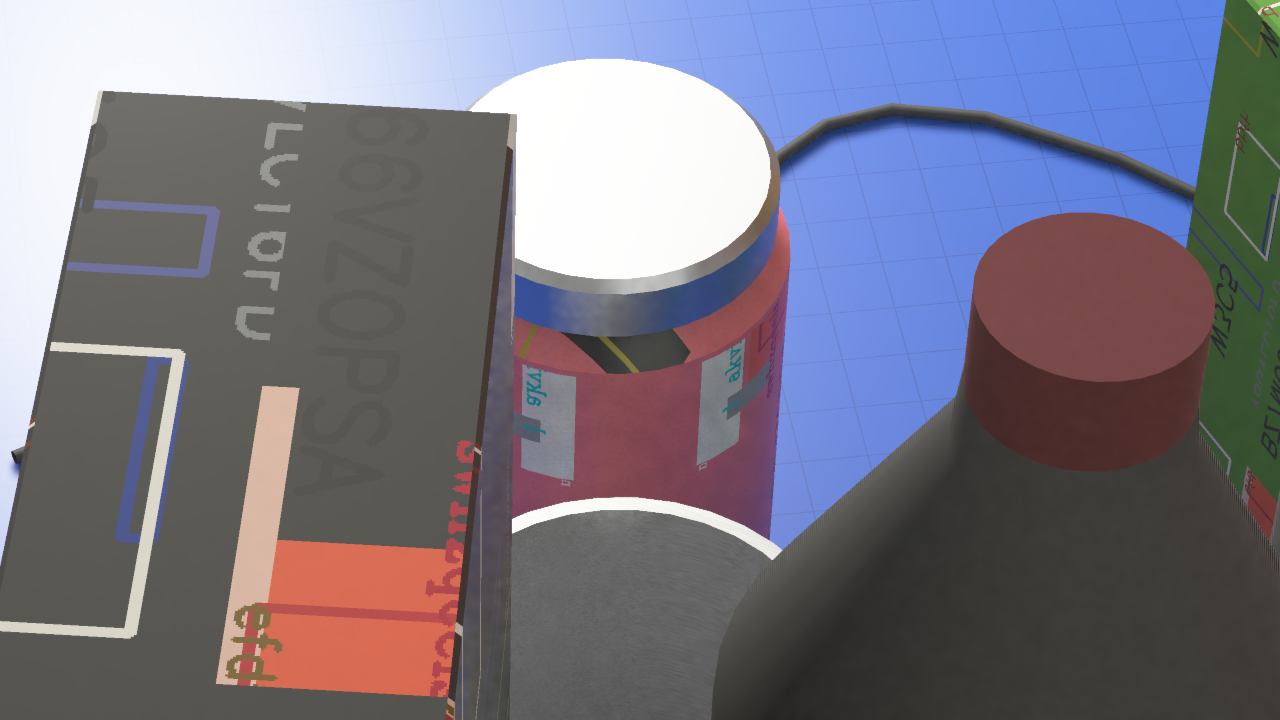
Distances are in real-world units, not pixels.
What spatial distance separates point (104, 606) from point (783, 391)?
1.513 feet

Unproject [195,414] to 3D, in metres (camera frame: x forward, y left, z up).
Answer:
(0.541, 0.054, -0.007)

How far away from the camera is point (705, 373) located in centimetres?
83.2

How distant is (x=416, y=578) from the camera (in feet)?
1.72

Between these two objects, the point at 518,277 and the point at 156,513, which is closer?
the point at 156,513

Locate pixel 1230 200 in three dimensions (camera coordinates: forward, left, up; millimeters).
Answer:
(857, -114, 31)

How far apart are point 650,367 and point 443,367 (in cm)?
27.9

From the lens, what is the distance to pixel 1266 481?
879 millimetres

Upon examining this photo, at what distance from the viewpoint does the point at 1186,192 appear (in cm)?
101.5

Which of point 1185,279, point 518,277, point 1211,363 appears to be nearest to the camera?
point 1185,279

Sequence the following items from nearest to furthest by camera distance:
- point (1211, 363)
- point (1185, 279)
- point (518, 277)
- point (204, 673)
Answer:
point (204, 673) → point (1185, 279) → point (518, 277) → point (1211, 363)

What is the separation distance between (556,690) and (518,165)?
10.0cm

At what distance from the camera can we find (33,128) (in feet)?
3.35

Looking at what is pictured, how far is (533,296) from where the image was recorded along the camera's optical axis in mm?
818

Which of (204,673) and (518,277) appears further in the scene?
(518,277)

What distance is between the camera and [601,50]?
3.435 feet

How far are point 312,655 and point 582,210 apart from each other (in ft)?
1.05

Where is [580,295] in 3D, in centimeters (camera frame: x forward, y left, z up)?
(81.5, 1.1, 1.2)

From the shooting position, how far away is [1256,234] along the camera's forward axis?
0.85 m

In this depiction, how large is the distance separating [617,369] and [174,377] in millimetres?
285

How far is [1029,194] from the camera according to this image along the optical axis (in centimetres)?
101.6

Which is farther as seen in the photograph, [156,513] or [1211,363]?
[1211,363]

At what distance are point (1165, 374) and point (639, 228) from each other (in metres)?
0.29
